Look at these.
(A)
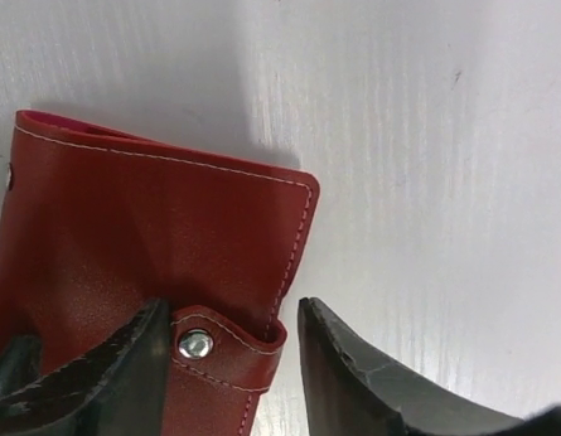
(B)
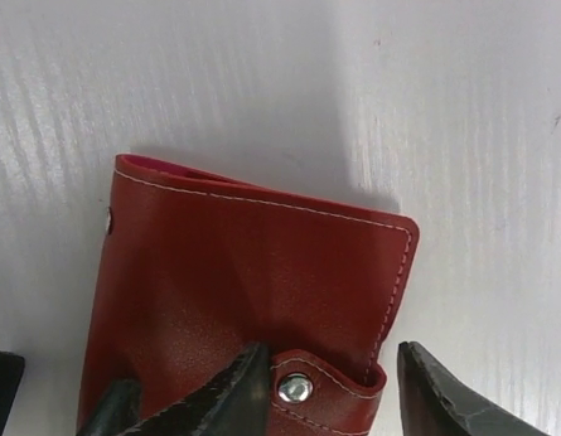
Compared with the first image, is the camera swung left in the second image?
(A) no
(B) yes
(B) yes
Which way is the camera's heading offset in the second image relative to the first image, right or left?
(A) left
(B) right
(A) left
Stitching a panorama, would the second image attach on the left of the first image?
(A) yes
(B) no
(A) yes
